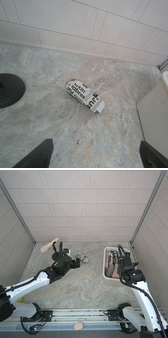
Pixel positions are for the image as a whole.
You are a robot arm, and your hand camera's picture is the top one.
does the gripper need to shift right to line up with the black round-based stand seen at (x=0, y=90)
Reply YES or NO.

NO.

what depth is the black round-based stand seen at (x=0, y=90) at
Use a full sentence.

Looking through the camera, the black round-based stand seen at (x=0, y=90) is about 0.277 meters away.

